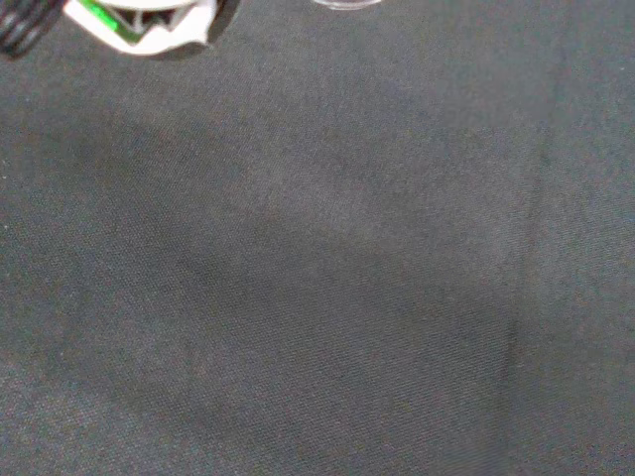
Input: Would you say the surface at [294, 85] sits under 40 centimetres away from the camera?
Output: yes
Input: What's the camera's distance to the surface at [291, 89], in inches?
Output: roughly 8.3 inches
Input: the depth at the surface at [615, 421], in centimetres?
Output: roughly 19.1 centimetres
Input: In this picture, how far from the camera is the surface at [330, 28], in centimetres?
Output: roughly 22.7 centimetres
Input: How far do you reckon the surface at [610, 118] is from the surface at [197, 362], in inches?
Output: roughly 7.3 inches
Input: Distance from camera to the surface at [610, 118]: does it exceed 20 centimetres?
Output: yes
